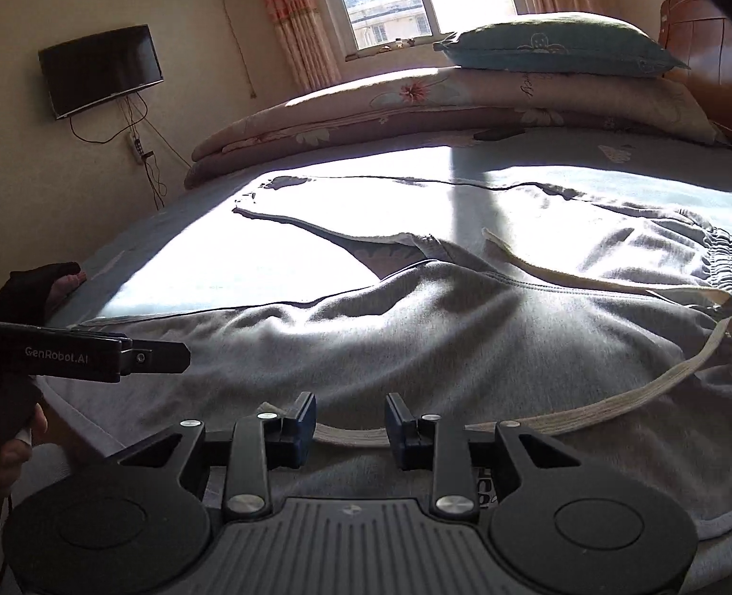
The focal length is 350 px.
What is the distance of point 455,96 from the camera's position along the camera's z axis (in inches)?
33.37

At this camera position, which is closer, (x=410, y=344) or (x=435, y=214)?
(x=410, y=344)

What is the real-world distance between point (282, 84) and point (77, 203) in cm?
181.6

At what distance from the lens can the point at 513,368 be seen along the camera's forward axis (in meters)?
0.213

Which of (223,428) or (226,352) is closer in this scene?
(223,428)

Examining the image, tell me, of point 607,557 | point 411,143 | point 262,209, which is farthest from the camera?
point 411,143

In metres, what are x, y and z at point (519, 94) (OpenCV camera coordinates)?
(0.407, -0.544, 0.764)

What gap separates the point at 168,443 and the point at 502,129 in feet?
3.180

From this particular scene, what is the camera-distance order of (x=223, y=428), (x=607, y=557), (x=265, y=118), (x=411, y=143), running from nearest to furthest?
(x=607, y=557) → (x=223, y=428) → (x=411, y=143) → (x=265, y=118)

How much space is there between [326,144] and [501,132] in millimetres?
565

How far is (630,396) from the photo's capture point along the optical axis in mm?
163

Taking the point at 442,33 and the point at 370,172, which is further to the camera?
the point at 442,33

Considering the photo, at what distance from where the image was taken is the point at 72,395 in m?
0.317

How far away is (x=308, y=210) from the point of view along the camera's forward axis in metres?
0.563

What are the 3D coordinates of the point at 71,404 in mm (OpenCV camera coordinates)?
(-357, 123, 304)

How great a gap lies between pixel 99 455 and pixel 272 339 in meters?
0.202

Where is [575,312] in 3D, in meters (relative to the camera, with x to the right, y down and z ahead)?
(0.156, 0.009, 0.230)

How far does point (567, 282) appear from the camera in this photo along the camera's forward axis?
25.8cm

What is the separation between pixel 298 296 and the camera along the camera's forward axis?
356mm

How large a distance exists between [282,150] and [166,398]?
42.14 inches

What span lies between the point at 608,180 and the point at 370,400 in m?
0.492

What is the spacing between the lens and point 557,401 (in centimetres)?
18.3

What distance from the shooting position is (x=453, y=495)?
58 millimetres
